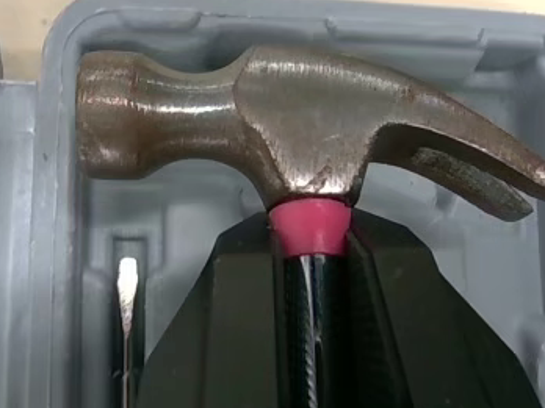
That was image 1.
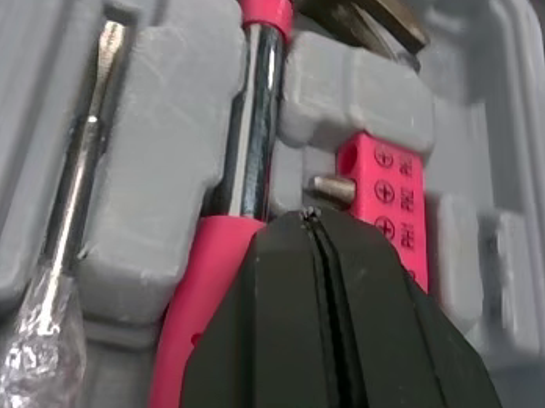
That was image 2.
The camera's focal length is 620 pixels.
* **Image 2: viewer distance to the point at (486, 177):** 5.6 inches
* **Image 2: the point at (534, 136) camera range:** 5.6 inches
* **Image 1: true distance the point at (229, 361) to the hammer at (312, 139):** 1.6 inches
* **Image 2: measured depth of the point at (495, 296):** 4.9 inches
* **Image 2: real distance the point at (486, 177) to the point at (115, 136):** 3.4 inches
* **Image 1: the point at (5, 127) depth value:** 4.7 inches
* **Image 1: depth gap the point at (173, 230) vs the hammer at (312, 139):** 1.3 inches
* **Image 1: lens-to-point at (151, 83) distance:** 3.6 inches
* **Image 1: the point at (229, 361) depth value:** 2.5 inches
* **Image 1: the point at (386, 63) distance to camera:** 5.4 inches
